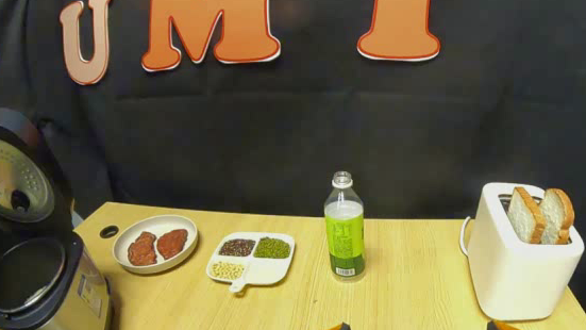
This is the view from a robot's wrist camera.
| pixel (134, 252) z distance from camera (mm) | 653 |
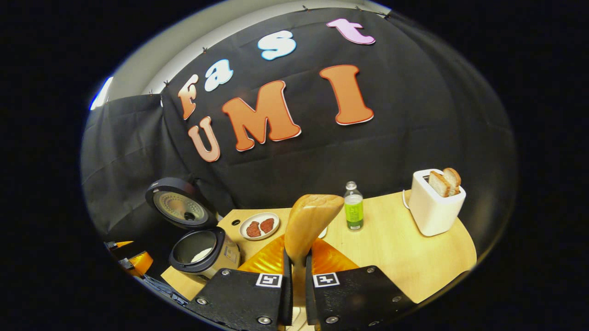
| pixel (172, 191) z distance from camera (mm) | 287 |
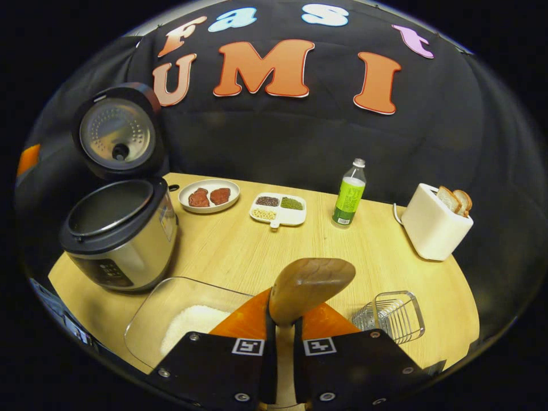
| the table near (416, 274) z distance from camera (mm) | 301 |
